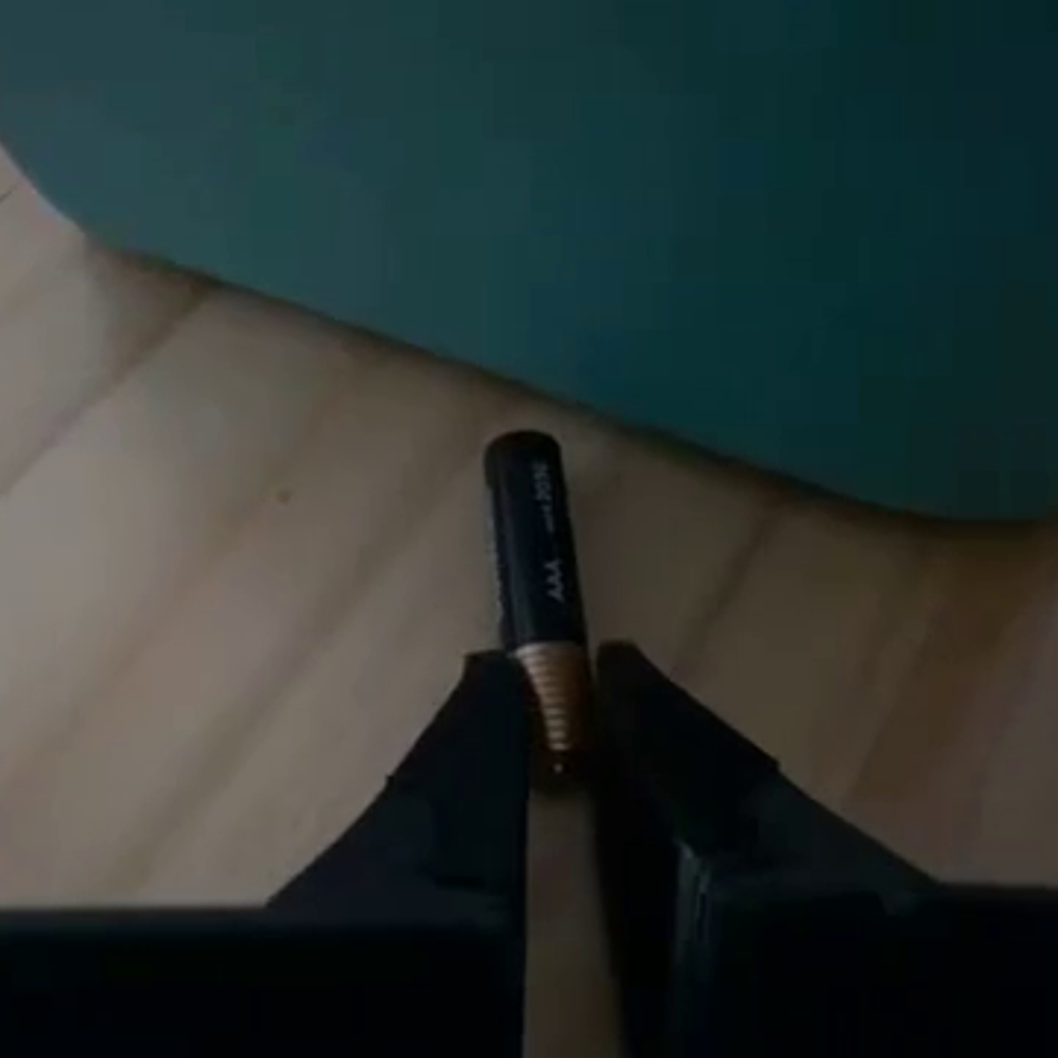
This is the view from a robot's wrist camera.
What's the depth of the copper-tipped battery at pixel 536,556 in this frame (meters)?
Approximately 0.102 meters

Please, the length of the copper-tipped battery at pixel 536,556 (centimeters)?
Approximately 3.9 centimeters

